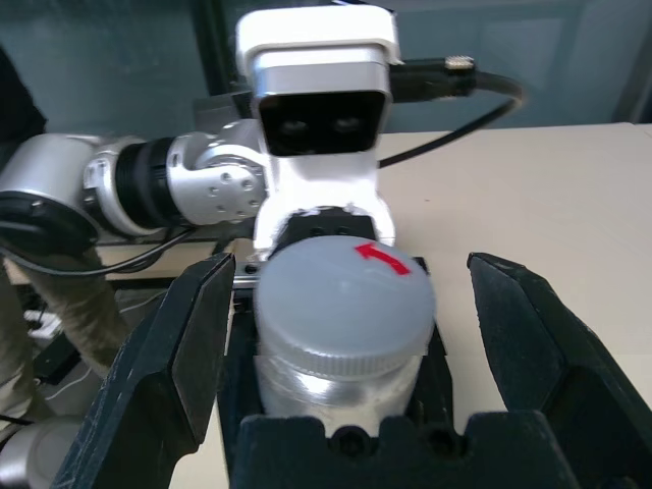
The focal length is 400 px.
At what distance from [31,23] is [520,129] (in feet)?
3.60

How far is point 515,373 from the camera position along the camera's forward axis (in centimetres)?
9.5

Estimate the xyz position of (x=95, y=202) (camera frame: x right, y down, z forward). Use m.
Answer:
(-0.140, -0.026, 0.251)

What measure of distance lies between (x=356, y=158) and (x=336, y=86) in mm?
48

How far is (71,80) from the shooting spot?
1.01 meters

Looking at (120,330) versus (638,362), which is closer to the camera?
(638,362)

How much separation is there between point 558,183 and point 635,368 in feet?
0.96

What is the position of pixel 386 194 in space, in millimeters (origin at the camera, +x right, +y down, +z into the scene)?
(88, -65, 528)

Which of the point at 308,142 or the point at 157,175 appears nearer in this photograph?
the point at 308,142

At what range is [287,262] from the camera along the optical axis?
12.8 centimetres

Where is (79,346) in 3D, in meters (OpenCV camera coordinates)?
(-0.489, 0.212, 0.817)

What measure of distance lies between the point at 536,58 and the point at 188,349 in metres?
1.20

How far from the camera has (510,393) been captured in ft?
0.31

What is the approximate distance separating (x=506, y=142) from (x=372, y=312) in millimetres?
626

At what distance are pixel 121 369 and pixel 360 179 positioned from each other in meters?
0.15

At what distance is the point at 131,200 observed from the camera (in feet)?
0.81

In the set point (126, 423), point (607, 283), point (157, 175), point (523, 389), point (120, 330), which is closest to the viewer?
point (126, 423)

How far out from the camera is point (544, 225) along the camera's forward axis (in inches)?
17.69

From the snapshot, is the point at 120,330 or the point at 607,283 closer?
the point at 607,283

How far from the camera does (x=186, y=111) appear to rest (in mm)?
1036

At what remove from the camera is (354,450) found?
0.06 meters

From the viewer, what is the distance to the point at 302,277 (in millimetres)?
122

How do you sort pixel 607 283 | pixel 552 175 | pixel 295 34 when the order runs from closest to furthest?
1. pixel 295 34
2. pixel 607 283
3. pixel 552 175
